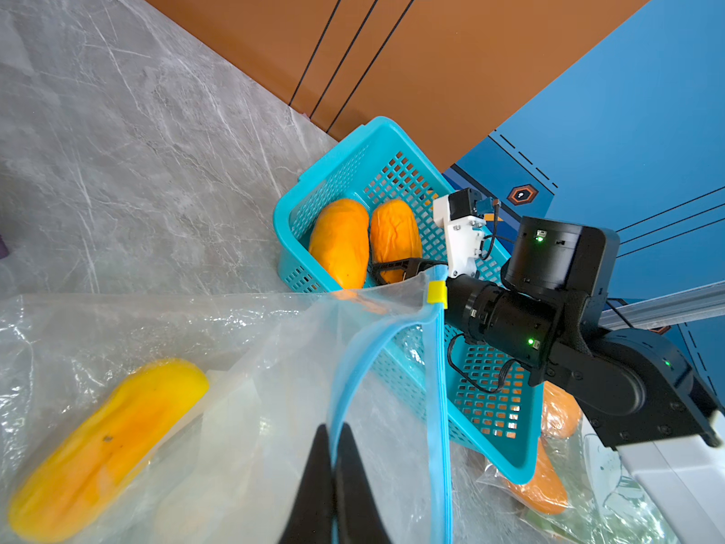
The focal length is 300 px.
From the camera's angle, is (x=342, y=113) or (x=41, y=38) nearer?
(x=41, y=38)

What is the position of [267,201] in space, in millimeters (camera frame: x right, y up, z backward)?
(-121, 83, -374)

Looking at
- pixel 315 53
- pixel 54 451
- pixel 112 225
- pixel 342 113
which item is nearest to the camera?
pixel 54 451

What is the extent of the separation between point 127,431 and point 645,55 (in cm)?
62.8

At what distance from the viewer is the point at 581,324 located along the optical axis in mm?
248

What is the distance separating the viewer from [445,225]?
1.136 feet

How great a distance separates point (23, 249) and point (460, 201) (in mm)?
401

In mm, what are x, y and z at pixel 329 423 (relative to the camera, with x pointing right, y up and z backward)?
(-10, -42, -90)

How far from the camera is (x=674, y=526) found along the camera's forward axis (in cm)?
22.2

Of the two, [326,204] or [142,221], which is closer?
[142,221]

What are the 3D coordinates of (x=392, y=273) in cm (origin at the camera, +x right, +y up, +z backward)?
(3.6, -0.2, -38.9)

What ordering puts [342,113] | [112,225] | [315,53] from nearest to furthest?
[112,225]
[315,53]
[342,113]

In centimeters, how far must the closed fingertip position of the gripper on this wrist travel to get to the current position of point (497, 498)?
44.4

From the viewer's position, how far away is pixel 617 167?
0.503 metres

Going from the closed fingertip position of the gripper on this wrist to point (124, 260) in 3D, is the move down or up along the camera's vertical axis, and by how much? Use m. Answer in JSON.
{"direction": "up", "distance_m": 0.059}

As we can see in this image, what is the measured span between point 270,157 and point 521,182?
0.422m

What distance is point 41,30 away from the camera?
0.933ft

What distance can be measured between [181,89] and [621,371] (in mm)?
502

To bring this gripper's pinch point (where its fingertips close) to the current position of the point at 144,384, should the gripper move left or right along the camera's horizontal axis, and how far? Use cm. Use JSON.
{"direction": "left", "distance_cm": 15.6}

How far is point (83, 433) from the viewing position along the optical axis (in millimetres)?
189

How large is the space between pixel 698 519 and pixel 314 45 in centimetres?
55.3

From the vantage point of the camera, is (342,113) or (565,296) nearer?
(565,296)

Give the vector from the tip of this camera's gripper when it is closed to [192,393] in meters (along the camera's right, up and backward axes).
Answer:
(-0.130, -0.044, -0.142)

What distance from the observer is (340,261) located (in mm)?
314

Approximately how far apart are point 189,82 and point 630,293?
94.1 centimetres

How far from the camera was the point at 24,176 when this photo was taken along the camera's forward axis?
0.777 feet

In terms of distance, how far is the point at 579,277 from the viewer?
252 millimetres
